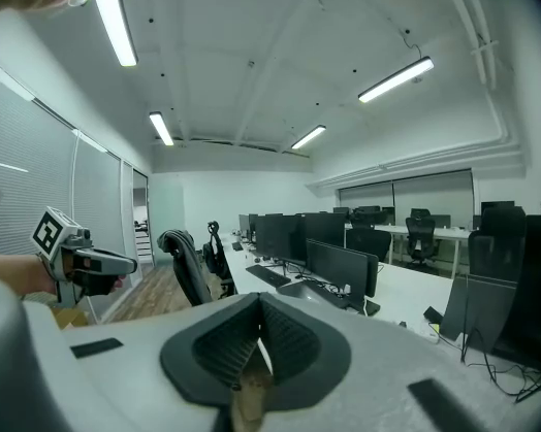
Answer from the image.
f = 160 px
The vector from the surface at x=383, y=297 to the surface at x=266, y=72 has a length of 9.8 feet.
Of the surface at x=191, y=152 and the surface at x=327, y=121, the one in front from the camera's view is the surface at x=327, y=121.
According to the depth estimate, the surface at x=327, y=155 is 15.4 feet from the camera.
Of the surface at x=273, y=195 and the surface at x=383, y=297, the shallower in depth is the surface at x=383, y=297.
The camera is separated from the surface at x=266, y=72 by 6.2 feet.
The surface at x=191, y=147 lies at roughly 13.5 feet from the camera.
